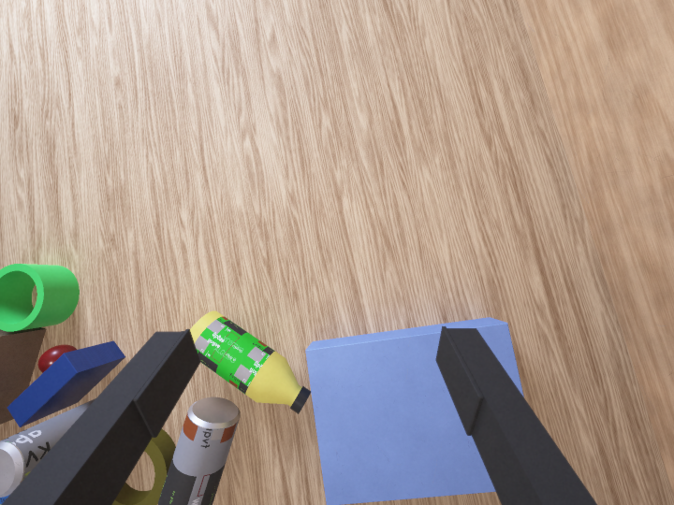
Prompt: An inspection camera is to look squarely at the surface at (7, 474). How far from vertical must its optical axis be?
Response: 0 degrees

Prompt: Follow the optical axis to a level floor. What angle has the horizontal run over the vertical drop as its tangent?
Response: 8 degrees

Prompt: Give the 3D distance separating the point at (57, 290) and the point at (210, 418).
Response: 30.6 cm

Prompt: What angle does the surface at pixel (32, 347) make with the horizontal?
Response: 90 degrees

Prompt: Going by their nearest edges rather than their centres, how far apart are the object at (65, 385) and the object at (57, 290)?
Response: 8.1 cm

